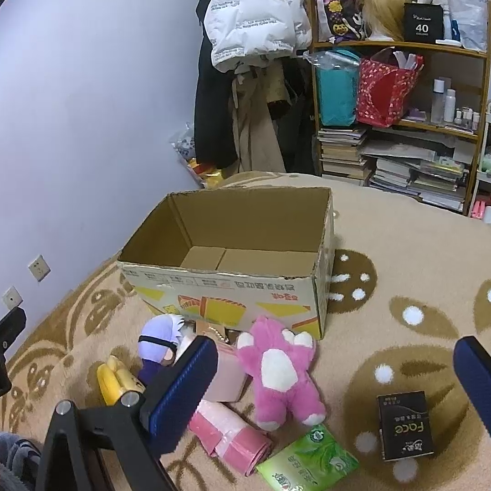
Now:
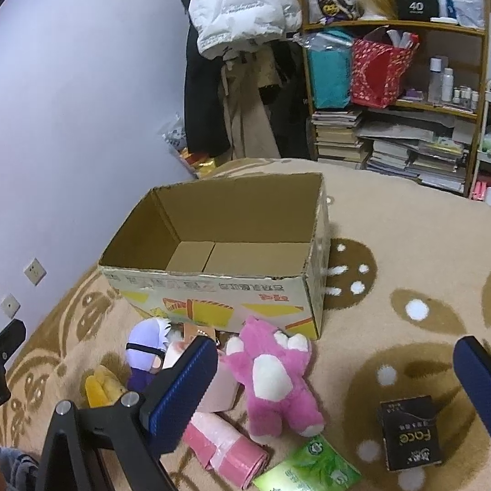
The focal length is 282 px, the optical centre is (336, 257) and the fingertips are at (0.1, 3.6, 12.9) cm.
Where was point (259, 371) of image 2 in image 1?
[267, 363]
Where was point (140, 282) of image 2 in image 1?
[159, 278]
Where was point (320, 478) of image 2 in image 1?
[320, 465]
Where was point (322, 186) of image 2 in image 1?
[330, 200]
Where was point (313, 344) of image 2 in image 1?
[316, 343]
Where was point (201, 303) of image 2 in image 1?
[215, 301]
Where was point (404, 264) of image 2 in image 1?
[403, 275]
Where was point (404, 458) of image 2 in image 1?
[399, 448]
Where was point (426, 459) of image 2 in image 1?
[419, 449]
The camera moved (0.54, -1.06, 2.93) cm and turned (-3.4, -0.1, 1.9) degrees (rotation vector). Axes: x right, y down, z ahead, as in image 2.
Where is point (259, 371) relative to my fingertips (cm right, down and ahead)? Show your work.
In image 1: (267, 363)
Lens distortion: large, but it mostly cancels out here
With the camera's turn undone = (267, 363) rotated by (3.4, 0.1, -1.9) degrees = (272, 346)
Parallax in y = 346 - 371 = -25 px
Pixels from centre = 346 - 257 = 89 px
Depth = (focal length · move down - pixels from centre · move ahead) / parallax = (282 · (-1.06) - 89 · 2.93) / (-25) = (-298.92 - 260.77) / (-25) = -559.69 / (-25) = 22.4 cm
Right of the camera ≈ -6.7 cm
Down from the camera ≈ 9.9 cm
Offset = (right, down, depth) - fingertips = (-6.7, 9.9, 22.4) - (0.1, 3.6, 12.9) = (-6.8, 6.3, 9.5) cm
Between the fingers? no
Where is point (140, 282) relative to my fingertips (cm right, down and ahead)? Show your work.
In image 1: (159, 278)
Lens distortion: too large to triangulate
Depth ≈ 23.2 cm
Right of the camera ≈ -19.7 cm
Down from the camera ≈ 2.5 cm
Offset = (right, down, depth) - fingertips = (-19.7, 2.5, 23.2) - (0.1, 3.6, 12.9) = (-19.8, -1.1, 10.3) cm
Between the fingers? no
